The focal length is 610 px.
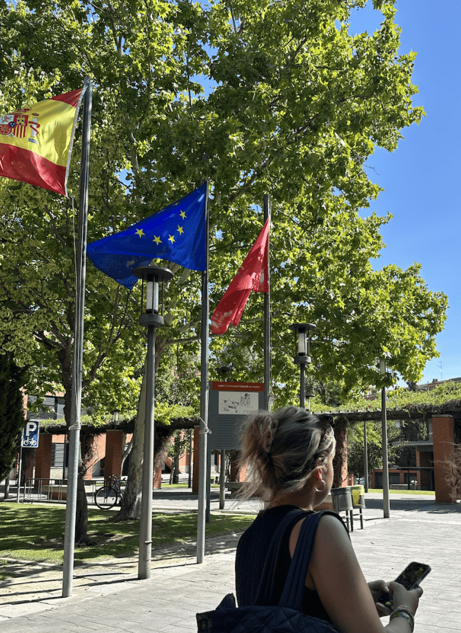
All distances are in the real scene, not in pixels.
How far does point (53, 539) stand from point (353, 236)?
10.4m

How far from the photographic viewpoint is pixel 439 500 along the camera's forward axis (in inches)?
972

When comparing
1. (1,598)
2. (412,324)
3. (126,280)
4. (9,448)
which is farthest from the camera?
(412,324)

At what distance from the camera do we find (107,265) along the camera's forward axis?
9316 mm

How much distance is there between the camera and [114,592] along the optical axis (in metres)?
7.70

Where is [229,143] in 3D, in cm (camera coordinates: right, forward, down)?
(-1, 1206, -340)

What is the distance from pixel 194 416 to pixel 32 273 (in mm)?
17561

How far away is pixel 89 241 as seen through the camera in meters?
13.9

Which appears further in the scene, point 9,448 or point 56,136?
point 9,448

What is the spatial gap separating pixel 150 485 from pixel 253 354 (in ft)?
39.6

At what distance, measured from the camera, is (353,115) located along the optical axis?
42.9 ft

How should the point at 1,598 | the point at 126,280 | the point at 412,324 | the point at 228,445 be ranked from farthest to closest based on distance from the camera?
the point at 412,324 > the point at 228,445 > the point at 126,280 > the point at 1,598

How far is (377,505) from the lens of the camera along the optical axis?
23.0 meters

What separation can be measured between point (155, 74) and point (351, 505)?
10.3 metres

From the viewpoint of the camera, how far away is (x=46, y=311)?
1254 cm

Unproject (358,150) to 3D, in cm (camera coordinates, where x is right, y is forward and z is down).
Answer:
(314, 1508, -406)

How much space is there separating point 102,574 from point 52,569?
994mm

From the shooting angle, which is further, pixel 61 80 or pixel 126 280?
pixel 61 80

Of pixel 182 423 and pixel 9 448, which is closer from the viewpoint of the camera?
pixel 9 448

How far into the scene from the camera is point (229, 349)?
20514mm

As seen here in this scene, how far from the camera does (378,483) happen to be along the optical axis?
46323 mm

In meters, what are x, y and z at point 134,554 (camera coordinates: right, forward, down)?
(-1.70, 10.79, 4.18)

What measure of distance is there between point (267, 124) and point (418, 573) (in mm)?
12128
